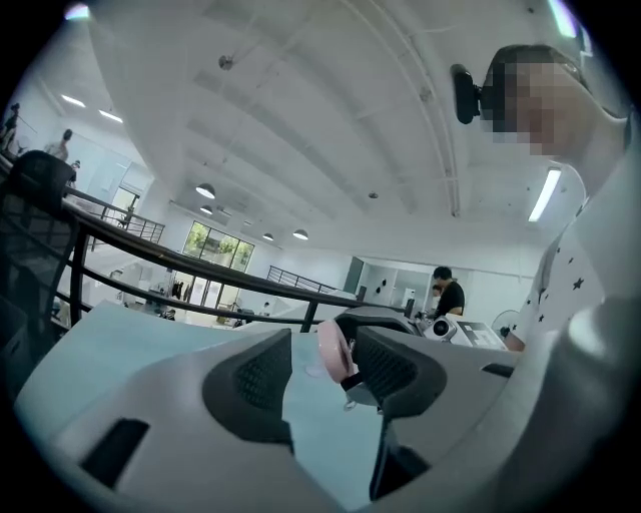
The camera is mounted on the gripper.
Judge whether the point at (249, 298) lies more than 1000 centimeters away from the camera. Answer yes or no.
no

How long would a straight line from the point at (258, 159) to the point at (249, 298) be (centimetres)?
roughly 609 centimeters

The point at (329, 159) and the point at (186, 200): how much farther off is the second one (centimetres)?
by 165 centimeters

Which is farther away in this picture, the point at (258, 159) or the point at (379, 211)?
I think the point at (379, 211).

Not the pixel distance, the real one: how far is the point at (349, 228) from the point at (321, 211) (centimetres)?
They're about 118 centimeters apart.

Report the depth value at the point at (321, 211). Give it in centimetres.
Close to 532 centimeters.

